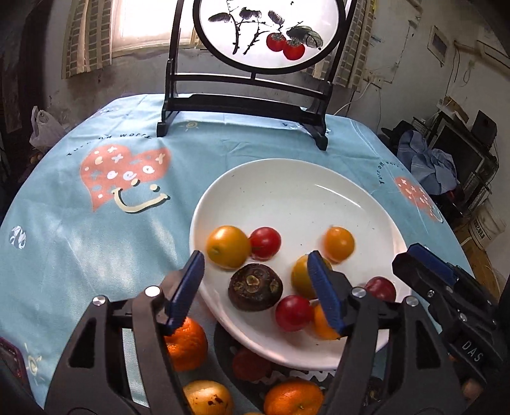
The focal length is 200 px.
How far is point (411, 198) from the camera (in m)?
0.324
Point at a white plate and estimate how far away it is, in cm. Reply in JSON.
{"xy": [296, 198], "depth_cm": 25.7}
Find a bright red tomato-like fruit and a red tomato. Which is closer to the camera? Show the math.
Bright red tomato-like fruit: at (379, 287), depth: about 14.3 cm
Red tomato: at (264, 239), depth: about 17.4 cm
Comparison: 14.3 < 17.4
Closer to the camera: bright red tomato-like fruit
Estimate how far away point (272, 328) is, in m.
0.137
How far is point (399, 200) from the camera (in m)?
0.308
